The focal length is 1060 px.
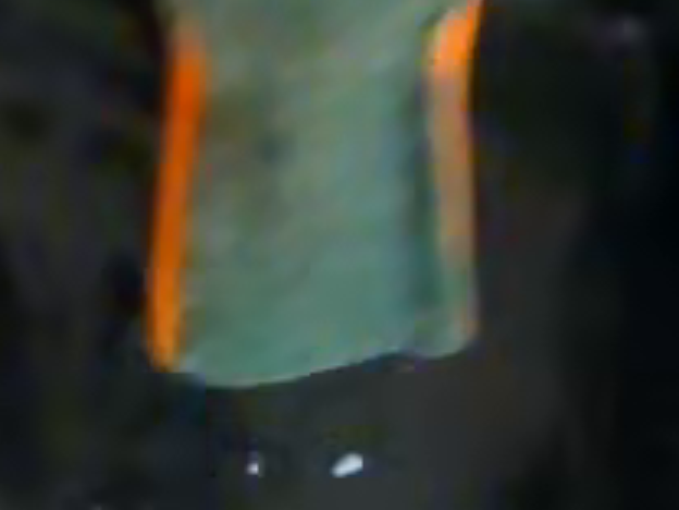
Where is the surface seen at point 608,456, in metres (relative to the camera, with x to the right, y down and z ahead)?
(0.052, 0.038, 0.213)

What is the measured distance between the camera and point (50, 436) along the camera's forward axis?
193 millimetres

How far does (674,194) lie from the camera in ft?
0.663

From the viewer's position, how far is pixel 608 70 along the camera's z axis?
0.212 metres

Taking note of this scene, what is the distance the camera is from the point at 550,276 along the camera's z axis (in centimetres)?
21.2

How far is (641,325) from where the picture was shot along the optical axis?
8.23 inches

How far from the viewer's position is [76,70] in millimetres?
195

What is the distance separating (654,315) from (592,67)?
0.050 metres

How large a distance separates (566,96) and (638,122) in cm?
1.5

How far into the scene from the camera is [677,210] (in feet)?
0.658

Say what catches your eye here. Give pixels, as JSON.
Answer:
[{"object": "sponge", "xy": [318, 76]}]

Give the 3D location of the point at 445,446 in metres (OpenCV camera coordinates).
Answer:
(0.020, 0.036, 0.208)

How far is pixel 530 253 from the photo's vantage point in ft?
0.695

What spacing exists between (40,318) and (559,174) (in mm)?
104
